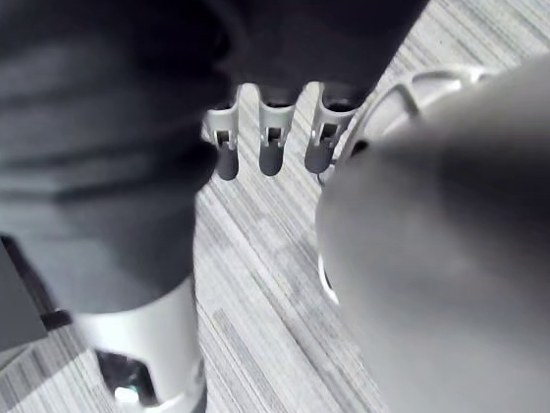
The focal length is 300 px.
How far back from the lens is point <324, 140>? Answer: ~14.7 centimetres
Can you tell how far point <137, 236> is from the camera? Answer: ~6.1 centimetres
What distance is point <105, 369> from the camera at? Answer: ~7.7 centimetres
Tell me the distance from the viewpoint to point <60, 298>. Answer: ~6.7 centimetres
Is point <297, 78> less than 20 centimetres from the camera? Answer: Yes
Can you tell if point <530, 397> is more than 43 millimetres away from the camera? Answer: Yes
